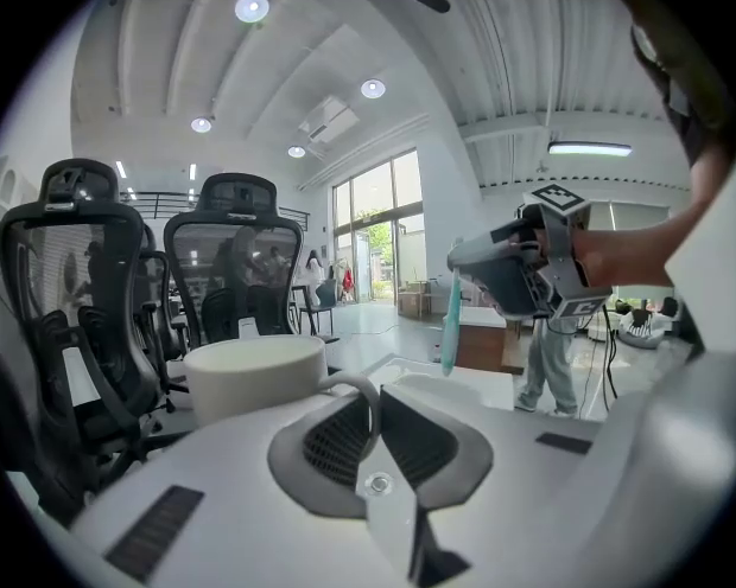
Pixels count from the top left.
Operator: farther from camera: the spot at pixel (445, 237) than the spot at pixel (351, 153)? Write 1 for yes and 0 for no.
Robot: 0
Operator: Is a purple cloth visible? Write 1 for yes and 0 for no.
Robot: 0
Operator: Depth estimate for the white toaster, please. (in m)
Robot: not visible
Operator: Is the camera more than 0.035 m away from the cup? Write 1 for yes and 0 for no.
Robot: 1
